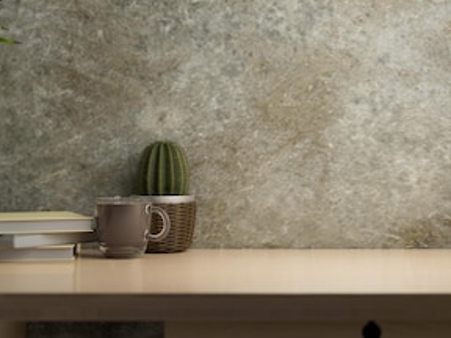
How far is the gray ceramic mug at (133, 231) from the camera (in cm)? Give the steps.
Edge pixels: (95, 227), (170, 227)
Real size ≈ 14.4 cm
Size in the image = 170 − 95 = 75 px
Focal length ≈ 1080 px
Depth = focal length × real size ÷ size in the image = 1080 × 14.4 ÷ 75 = 207.4 cm
